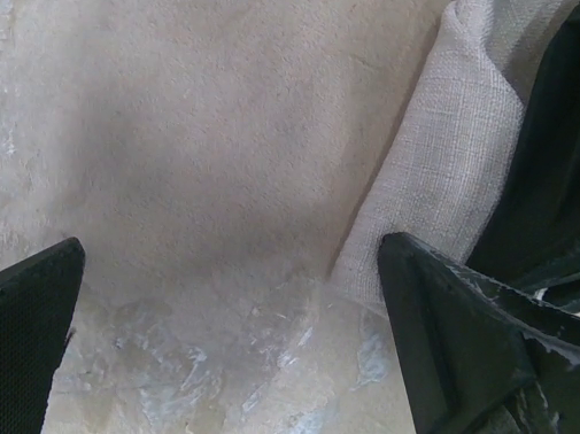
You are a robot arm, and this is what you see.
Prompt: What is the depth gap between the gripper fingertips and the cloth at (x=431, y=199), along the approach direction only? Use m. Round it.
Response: It's 0.01 m.

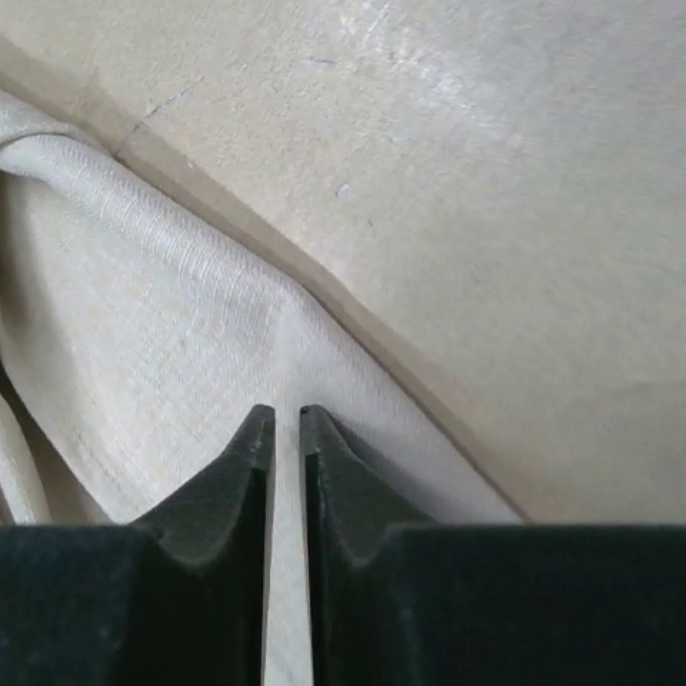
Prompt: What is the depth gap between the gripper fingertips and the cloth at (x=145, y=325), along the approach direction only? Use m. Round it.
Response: It's 0.04 m.

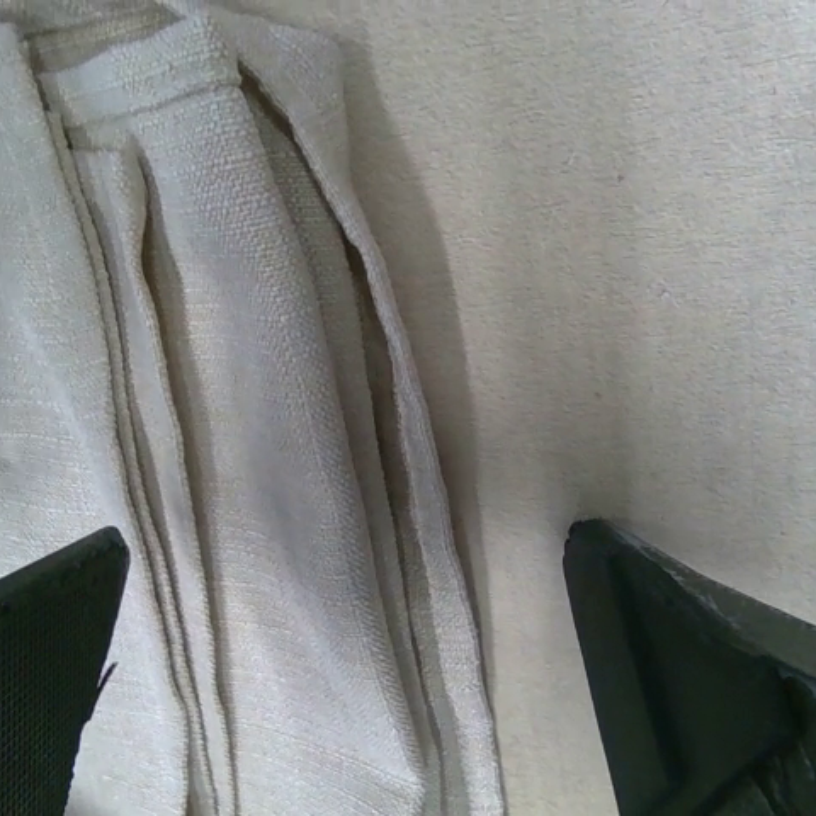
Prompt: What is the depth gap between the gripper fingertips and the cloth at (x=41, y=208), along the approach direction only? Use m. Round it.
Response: It's 0.05 m.

